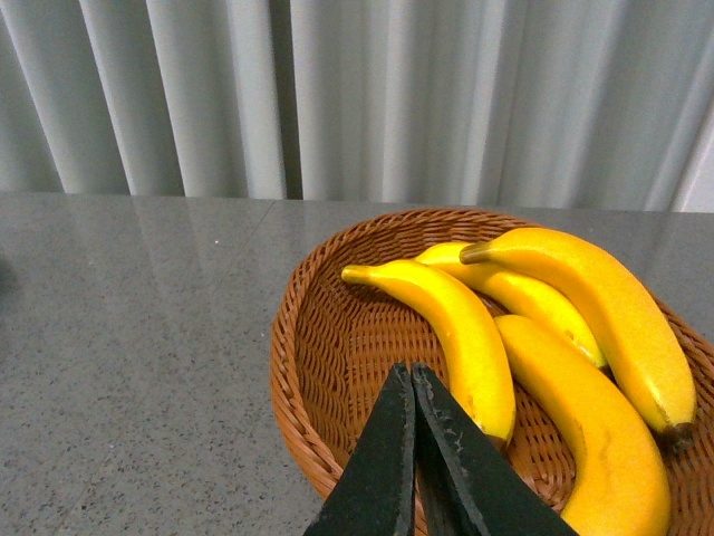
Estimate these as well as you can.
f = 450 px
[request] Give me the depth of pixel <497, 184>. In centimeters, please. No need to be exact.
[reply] 63 cm from the camera.
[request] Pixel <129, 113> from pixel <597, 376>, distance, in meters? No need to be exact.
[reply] Best guess: 0.64 m.
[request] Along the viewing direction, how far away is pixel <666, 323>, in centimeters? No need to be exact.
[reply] Approximately 26 cm.
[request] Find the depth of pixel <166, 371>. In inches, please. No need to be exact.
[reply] Its depth is about 13 in.
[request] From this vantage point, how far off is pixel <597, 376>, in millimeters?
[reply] That's 258 mm.
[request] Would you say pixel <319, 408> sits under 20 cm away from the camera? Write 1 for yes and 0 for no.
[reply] 0
